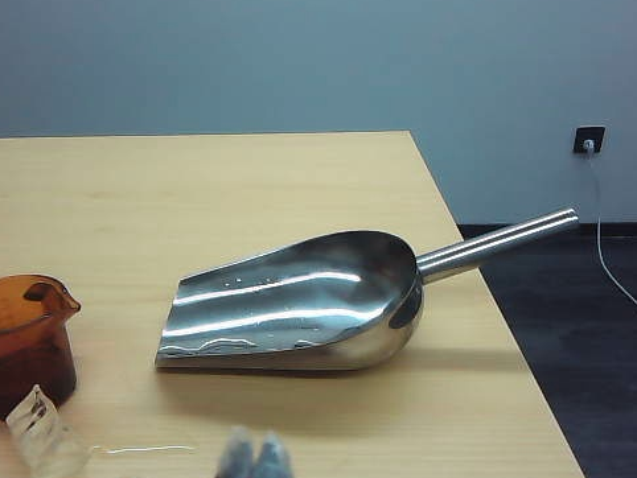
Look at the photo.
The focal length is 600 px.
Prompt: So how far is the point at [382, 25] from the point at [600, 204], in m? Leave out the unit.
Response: 1.0

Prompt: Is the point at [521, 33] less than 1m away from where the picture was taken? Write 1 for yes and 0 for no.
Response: 0

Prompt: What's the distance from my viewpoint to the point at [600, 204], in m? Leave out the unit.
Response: 2.1

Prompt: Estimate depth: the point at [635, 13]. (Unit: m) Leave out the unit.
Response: 1.8

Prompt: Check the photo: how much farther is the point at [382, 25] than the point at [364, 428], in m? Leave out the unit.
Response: 1.5

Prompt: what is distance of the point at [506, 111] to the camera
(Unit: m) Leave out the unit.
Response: 2.0

